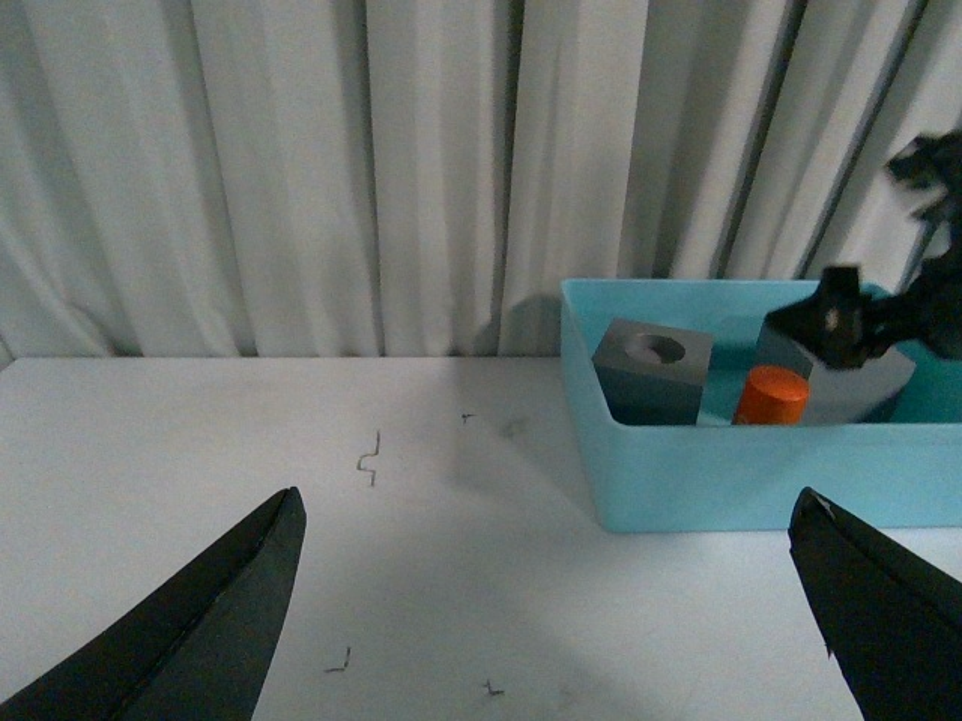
Query: Robot, how far forward along the gripper's axis is the blue box near (663, 487) from your fingertips? Reply in plain English.
Result: The forward distance from the fingertips along the approach axis to the blue box near (663, 487) is 23.1cm.
Query: What distance lies between the orange cylinder near (776, 391) and the tips of the gripper? Reply in plain English.
Result: The straight-line distance between the gripper tips and the orange cylinder near (776, 391) is 40.9cm.
Query: Measure the sideways offset of the blue box near (663, 487) from the jaws. Reply in plain English.
Result: Measured left/right from the fingertips, the blue box near (663, 487) sits 11.4cm right.
